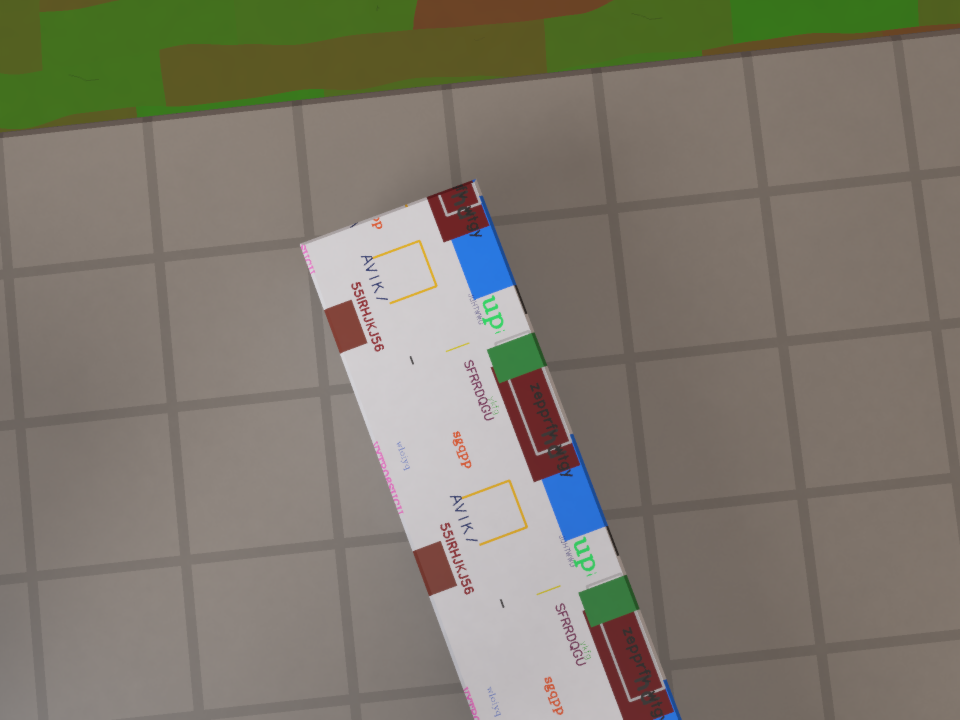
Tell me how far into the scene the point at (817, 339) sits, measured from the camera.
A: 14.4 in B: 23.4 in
B: 23.4 in
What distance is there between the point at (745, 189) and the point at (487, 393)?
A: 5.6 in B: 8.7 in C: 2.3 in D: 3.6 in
D: 3.6 in
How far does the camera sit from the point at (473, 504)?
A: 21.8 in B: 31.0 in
A: 21.8 in
